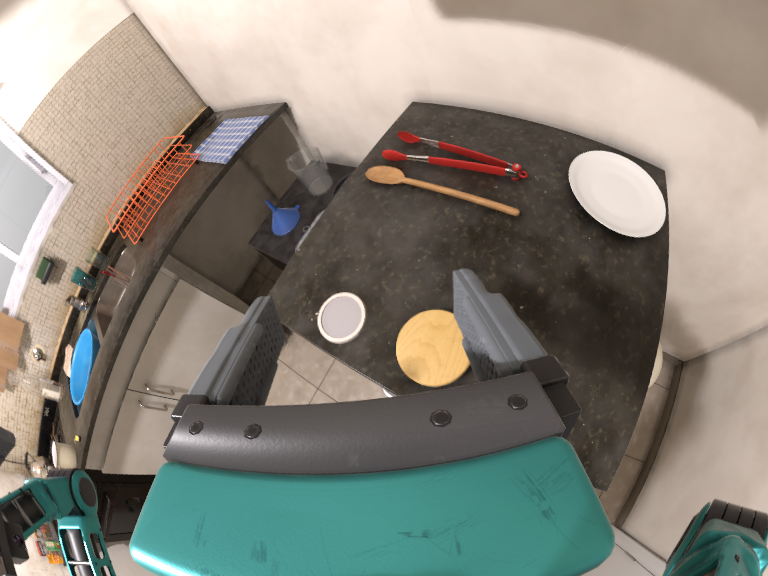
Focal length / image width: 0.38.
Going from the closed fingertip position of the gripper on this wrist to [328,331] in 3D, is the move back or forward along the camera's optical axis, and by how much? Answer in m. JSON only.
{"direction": "forward", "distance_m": 0.281}

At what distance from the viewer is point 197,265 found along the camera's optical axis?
4.656 feet

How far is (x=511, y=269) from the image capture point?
0.395 meters

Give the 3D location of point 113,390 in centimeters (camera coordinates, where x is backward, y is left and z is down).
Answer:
(-68.6, 97.7, 37.0)

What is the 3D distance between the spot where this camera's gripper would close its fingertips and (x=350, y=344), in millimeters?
278

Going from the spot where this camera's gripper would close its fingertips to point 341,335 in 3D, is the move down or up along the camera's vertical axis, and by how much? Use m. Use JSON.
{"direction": "down", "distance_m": 0.061}

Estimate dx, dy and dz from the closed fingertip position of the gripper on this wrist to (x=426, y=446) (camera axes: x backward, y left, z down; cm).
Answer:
(10.1, -1.9, 2.2)

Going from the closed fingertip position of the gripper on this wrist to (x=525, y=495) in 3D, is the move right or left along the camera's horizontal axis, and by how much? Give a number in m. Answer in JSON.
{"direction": "right", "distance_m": 0.035}

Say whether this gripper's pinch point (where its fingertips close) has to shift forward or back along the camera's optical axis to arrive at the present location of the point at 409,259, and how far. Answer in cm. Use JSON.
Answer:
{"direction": "forward", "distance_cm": 29.5}

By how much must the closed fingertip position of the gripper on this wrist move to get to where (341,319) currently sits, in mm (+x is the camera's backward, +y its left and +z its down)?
(-283, 54, 38)

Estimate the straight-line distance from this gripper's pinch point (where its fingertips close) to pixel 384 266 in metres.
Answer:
0.306

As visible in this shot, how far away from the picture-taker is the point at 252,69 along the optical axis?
28.95 inches

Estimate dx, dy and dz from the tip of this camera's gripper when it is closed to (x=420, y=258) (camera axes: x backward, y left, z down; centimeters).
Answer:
(-29.0, -6.6, -5.5)

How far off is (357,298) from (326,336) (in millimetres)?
74

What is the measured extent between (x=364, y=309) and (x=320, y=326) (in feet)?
0.244

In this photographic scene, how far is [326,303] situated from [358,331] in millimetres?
74

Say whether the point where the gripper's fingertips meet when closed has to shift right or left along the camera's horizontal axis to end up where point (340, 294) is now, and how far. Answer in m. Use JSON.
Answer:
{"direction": "left", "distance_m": 0.057}

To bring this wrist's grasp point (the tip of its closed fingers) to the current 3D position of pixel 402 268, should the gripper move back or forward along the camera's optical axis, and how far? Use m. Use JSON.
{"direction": "forward", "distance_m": 0.292}

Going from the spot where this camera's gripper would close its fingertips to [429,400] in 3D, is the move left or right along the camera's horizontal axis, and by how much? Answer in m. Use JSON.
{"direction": "right", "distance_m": 0.021}

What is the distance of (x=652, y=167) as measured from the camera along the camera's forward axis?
0.380m
